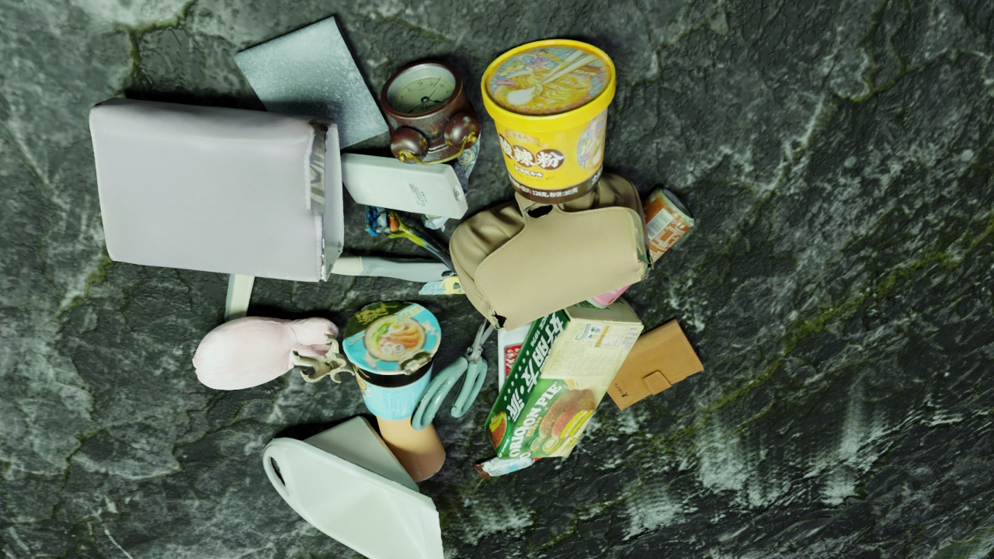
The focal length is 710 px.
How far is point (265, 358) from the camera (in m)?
0.789
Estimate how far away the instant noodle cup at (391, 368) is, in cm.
84.2
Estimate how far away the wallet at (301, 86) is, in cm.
65.5
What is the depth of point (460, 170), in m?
0.693
